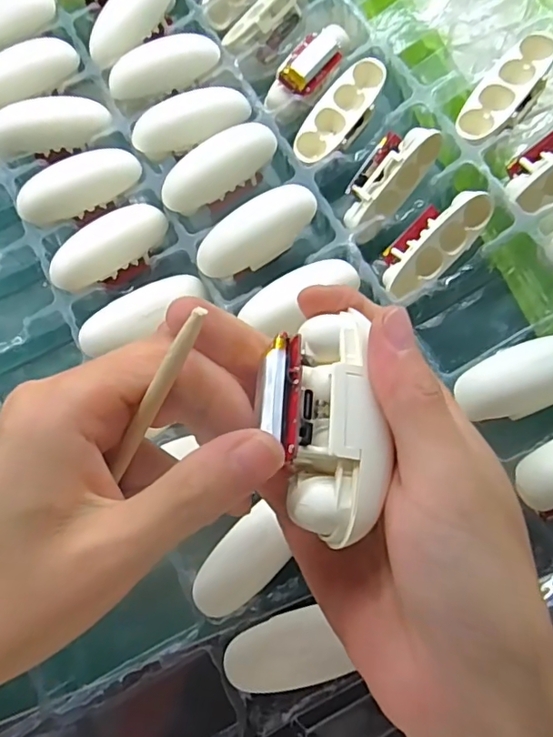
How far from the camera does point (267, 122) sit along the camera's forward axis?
11.52 inches

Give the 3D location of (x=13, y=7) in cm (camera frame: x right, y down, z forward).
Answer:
(-15.8, -21.6, 32.0)

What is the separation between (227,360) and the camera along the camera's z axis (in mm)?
156

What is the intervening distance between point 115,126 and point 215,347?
0.22 metres

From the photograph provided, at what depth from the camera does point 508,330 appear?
0.27m

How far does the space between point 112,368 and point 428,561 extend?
94 millimetres

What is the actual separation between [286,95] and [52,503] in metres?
0.26

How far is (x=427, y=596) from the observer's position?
0.13 metres

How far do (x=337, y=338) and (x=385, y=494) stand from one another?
0.147 feet

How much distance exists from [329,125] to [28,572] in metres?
0.26

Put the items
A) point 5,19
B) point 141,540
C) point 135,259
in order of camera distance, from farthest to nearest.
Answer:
1. point 5,19
2. point 135,259
3. point 141,540

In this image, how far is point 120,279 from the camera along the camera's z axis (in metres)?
0.29

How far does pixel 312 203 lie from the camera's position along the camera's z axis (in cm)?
27.2

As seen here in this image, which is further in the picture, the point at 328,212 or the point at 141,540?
the point at 328,212

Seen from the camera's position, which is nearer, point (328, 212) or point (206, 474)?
point (206, 474)

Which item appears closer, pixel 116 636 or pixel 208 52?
pixel 116 636

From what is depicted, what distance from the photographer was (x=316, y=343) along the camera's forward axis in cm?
15.4

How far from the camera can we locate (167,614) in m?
0.26

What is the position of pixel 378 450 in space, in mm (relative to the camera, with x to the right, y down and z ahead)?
(27, 22, 142)

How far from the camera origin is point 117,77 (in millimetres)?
313

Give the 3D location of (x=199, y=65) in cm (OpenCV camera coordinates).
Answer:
(-4.4, -17.3, 30.6)

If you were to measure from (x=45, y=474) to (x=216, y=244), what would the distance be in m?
0.17

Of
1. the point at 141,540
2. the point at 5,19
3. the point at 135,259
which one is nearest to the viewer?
the point at 141,540
